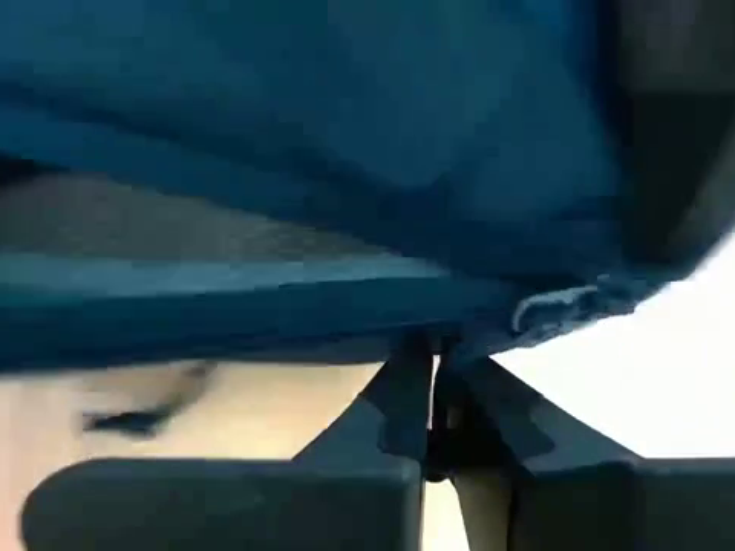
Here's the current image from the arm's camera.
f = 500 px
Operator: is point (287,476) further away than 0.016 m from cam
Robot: yes
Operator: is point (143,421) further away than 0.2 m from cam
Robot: no
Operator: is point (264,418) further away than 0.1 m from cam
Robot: yes
